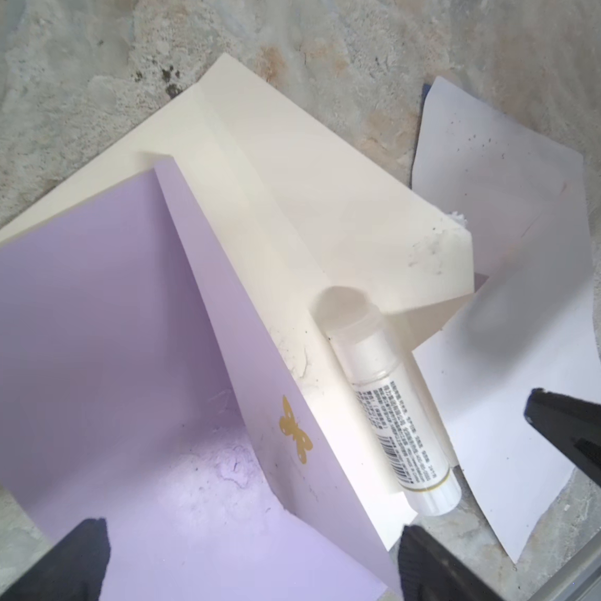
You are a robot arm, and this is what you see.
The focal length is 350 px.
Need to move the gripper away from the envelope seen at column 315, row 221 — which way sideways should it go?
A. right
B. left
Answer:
B.
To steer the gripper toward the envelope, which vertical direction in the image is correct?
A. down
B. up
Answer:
B.
